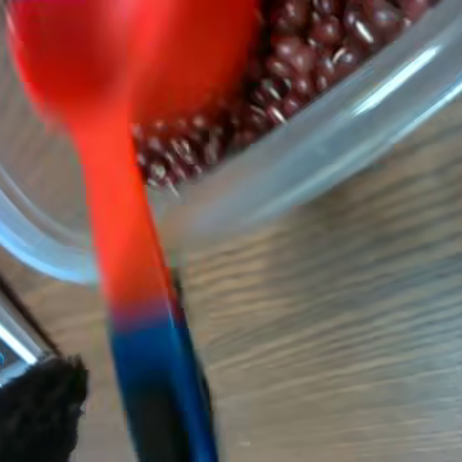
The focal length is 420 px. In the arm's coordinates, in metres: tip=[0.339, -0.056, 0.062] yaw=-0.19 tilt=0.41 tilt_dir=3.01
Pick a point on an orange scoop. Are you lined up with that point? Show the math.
Orange scoop: pixel (121, 59)
Going straight down, the gripper lands at: (365, 247)
Offset right in the image ≈ -0.035 m
Offset up in the image ≈ 0.068 m
Image right, in the arm's axes = (cos(yaw), sin(yaw)) = (cos(-0.19), sin(-0.19)) = (0.982, -0.189)
Image up, in the arm's axes = (-sin(yaw), cos(yaw)) = (0.189, 0.982)
Move = offset right * image right + offset up * image up = -0.035 * (0.982, -0.189) + 0.068 * (0.189, 0.982) = (-0.022, 0.073) m
New position = tip + move = (0.339, -0.056) + (-0.022, 0.073) = (0.317, 0.017) m
Length of the move = sqrt((-0.022)^2 + 0.073^2) = 0.076 m
Lined up (within 0.02 m)? 0.076 >= 0.02, so no
